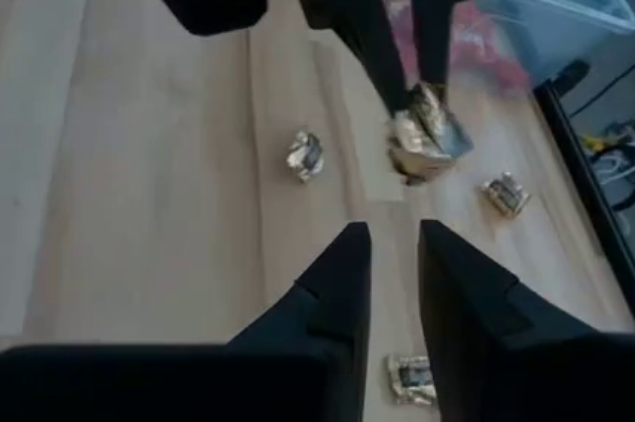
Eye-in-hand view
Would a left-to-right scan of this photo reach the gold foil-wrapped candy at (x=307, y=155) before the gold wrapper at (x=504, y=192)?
Yes
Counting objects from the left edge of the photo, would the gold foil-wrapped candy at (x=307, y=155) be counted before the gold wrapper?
Yes
